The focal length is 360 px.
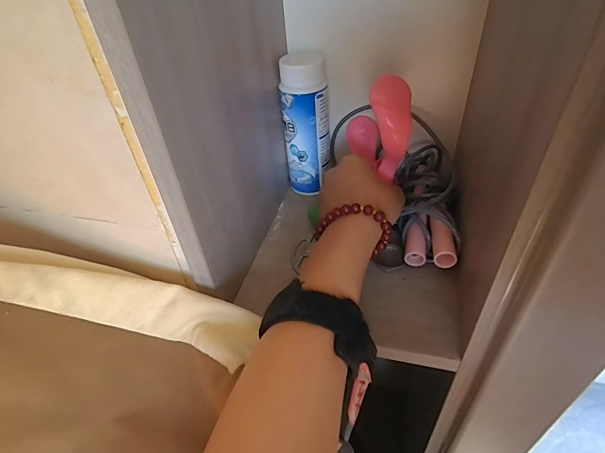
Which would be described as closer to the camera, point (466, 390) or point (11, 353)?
point (11, 353)

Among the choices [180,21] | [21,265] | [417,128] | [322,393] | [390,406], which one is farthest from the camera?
[390,406]

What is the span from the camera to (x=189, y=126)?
0.748 ft

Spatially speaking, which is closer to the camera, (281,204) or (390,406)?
(281,204)

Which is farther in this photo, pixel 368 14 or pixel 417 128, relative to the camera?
pixel 417 128

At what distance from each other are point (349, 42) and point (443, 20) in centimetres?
9.0

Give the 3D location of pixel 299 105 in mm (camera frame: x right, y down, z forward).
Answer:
(-3, -118, 355)

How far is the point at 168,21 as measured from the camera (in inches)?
7.65

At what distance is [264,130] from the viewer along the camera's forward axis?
1.170ft

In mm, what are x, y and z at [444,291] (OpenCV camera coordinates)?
(120, 54, 307)

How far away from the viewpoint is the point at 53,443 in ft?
0.78

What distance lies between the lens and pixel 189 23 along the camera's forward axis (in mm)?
213

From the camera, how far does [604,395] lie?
50.08 inches

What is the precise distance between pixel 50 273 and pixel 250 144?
0.18m

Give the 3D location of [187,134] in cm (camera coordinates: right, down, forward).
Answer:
(-7.1, -5.7, 22.6)

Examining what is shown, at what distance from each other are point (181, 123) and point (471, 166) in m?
0.27

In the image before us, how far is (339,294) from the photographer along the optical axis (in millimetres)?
214

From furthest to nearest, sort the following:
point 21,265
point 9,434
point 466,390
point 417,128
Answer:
1. point 417,128
2. point 466,390
3. point 21,265
4. point 9,434

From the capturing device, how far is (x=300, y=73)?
339 millimetres

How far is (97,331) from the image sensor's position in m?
0.27

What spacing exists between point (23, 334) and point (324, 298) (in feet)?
0.69

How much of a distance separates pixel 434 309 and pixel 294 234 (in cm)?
15.3

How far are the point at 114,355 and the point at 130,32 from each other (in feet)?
0.72
